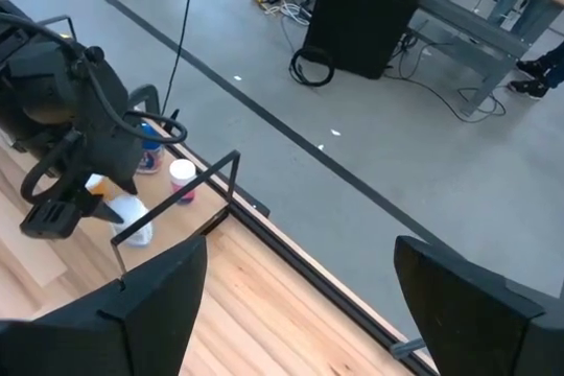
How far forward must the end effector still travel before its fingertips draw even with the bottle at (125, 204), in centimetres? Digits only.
32
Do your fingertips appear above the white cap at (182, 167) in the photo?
no
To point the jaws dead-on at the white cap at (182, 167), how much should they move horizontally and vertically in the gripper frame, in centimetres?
left: 15; down: 10
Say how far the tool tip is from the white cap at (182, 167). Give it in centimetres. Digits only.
44
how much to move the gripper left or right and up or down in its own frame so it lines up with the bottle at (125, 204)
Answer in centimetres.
left: 21; down: 12
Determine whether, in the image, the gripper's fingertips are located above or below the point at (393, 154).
below
